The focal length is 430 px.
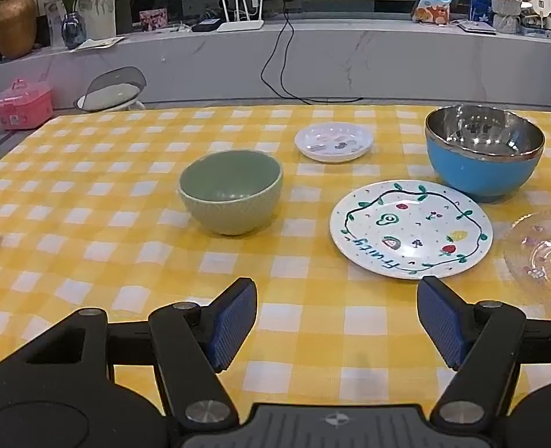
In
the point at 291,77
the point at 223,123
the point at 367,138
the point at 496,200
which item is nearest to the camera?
the point at 496,200

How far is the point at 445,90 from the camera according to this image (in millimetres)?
1646

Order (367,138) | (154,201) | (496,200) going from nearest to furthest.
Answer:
1. (496,200)
2. (154,201)
3. (367,138)

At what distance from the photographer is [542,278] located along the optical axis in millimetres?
310

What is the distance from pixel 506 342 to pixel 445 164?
342 mm

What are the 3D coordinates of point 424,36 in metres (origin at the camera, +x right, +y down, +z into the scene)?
(0.580, -0.743, 1.533)

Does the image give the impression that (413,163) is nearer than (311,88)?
Yes

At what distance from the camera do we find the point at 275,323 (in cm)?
31.4

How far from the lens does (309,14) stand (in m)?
1.783

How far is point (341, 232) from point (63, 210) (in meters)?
0.316

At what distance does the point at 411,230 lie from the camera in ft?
1.226

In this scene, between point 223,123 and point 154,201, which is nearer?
point 154,201

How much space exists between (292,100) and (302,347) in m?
1.618

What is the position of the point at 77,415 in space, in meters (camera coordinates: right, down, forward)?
(-0.033, 0.032, 0.061)

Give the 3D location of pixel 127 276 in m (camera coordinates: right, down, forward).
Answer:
(-0.131, 0.048, 0.366)

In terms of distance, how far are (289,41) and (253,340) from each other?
1.569 meters

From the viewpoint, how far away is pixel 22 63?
1887 mm

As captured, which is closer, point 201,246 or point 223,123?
point 201,246

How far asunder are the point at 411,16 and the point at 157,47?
1140mm

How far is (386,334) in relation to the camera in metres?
0.293

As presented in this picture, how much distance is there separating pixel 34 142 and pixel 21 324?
1.428 feet

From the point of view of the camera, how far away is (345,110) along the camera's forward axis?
2.042 ft

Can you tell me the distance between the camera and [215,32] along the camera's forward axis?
1.682 meters
